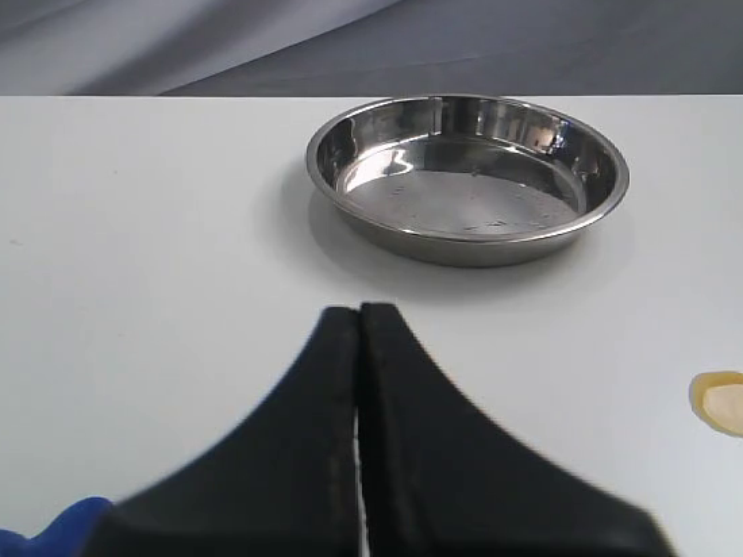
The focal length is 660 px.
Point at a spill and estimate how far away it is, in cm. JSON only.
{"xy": [735, 403], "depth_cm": 34.4}
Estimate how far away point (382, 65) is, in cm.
115.8
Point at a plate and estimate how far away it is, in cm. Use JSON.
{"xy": [470, 175], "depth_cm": 55.6}
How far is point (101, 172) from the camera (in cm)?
56.2
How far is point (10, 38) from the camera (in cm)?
107.4
